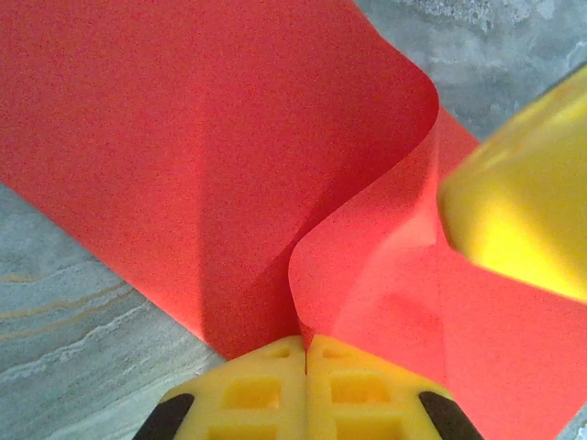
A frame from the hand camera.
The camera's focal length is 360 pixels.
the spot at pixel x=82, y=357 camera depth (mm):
76
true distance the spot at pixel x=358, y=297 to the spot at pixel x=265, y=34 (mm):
75
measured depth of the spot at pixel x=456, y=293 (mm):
113
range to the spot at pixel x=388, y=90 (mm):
109
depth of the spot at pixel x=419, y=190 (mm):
107
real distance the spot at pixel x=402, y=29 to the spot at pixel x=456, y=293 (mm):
85
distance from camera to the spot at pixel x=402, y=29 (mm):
113
